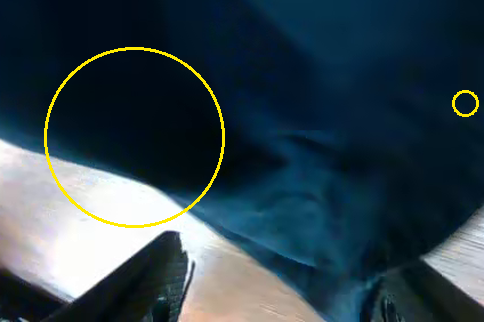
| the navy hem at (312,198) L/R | right |
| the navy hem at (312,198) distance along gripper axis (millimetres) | 15 |
